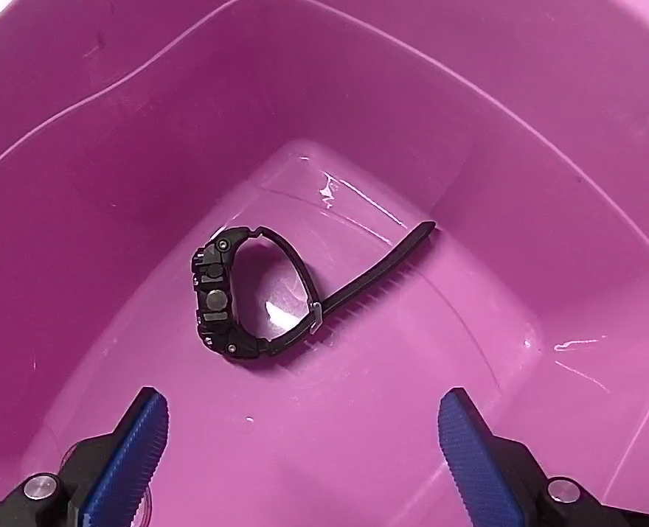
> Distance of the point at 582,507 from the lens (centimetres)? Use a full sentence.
In camera coordinates, the point at 582,507 has a depth of 6.5 cm.
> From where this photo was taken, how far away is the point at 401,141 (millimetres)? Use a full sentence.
Measured from the camera, the point at 401,141 is 205 mm away.
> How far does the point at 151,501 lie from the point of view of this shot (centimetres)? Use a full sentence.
Relative to the camera, the point at 151,501 sits at a depth of 21.6 cm.
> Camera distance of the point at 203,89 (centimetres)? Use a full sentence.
The point at 203,89 has a depth from the camera of 20.8 cm.
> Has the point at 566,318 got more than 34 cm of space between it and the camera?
nope
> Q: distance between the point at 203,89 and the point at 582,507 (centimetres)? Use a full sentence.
Taking depth into account, the point at 203,89 and the point at 582,507 are 22.1 cm apart.
